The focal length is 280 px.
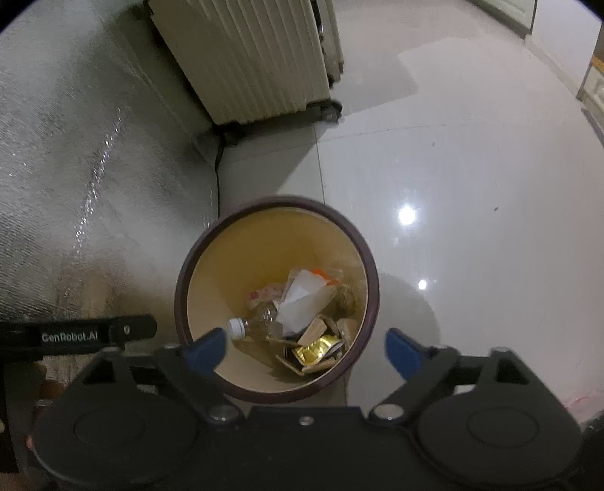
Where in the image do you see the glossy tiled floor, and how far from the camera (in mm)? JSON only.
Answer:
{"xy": [472, 170], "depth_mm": 596}

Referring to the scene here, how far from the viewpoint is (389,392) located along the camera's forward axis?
0.47 m

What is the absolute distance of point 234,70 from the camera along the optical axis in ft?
1.84

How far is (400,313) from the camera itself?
52.2 centimetres

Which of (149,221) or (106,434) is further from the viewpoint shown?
(149,221)

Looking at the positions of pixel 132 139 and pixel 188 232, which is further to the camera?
pixel 188 232

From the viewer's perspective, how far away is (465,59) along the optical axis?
772 mm

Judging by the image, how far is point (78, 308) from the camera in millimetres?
266

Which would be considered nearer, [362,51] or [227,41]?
[227,41]

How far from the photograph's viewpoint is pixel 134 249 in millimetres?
390

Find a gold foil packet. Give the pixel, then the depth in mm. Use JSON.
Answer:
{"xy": [315, 349], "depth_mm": 353}

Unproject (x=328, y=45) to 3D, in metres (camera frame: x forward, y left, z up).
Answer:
(0.690, -0.062, 0.682)

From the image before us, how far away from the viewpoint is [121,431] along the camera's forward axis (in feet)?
0.14

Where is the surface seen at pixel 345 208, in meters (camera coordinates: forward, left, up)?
(0.630, -0.085, 0.122)

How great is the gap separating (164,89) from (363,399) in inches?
30.52

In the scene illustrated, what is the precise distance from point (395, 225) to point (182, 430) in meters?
0.60

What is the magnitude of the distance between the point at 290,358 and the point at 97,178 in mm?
386

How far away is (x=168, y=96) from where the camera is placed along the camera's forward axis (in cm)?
50.6

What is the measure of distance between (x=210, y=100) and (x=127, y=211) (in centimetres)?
43.9
